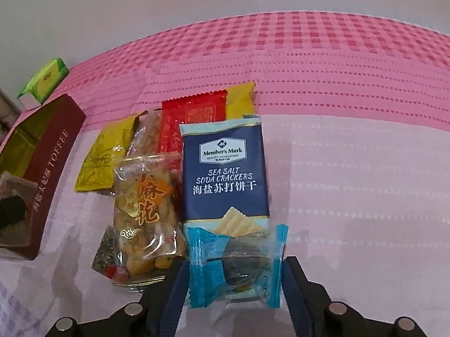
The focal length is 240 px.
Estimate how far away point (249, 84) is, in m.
0.216
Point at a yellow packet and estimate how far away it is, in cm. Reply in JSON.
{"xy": [112, 145], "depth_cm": 21.3}
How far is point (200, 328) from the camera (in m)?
0.139
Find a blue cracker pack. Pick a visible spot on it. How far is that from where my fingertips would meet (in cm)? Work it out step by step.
Where the fingertips would meet: at (235, 267), depth ≈ 12.9 cm
Blue cracker pack: at (226, 189), depth ≈ 14.3 cm
Forward = object depth - fingertip depth = 14.3 - 12.9 = 1.4 cm
Right of the fingertips ≈ -0.6 cm
Down from the fingertips ≈ -4.3 cm
Distance = sqrt(forward^2 + right^2 + down^2) = sqrt(1.4^2 + (-0.6)^2 + (-4.3)^2) = 4.6 cm
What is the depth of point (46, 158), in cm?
23.1
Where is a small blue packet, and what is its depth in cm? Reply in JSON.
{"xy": [228, 267], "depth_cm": 11.0}
